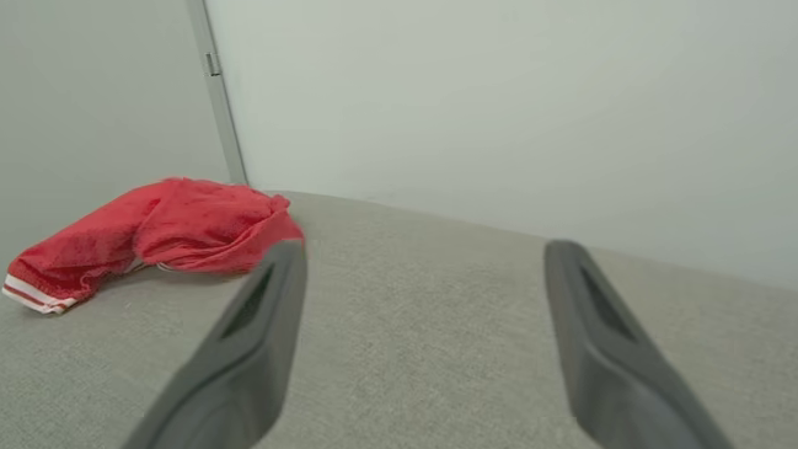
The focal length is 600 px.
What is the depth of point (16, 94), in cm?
76.6
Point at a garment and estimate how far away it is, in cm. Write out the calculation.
Location: (160, 233)
Edge pixels: (6, 269), (288, 208)
Apparent span = √((288 − 6)² + (269 − 208)²) = 289 px
True span ≈ 22.0 cm
Depth = focal length × true span ÷ apparent span = 600 × 22.0 ÷ 289 = 45.7 cm
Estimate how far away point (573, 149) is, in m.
0.66
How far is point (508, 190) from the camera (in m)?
0.73
